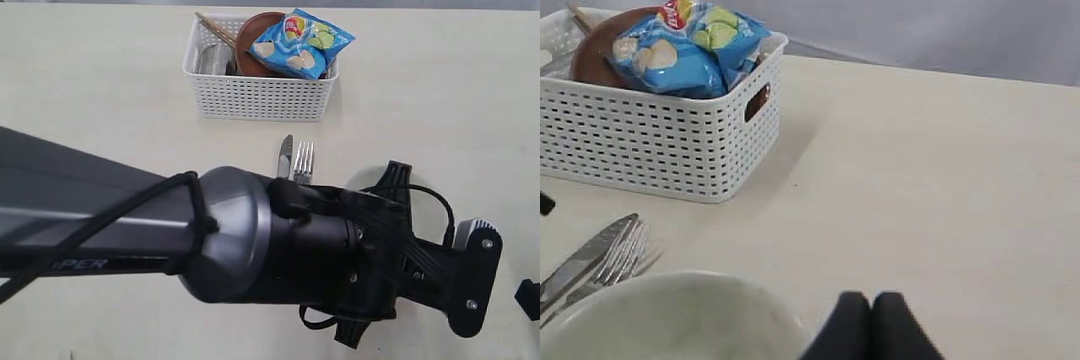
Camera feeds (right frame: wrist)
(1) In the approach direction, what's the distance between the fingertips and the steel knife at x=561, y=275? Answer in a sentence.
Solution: The axial distance from the jaws to the steel knife at x=561, y=275 is 240mm.
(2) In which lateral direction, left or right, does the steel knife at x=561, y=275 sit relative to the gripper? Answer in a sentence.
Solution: To line up with the steel knife at x=561, y=275, the gripper must shift left.
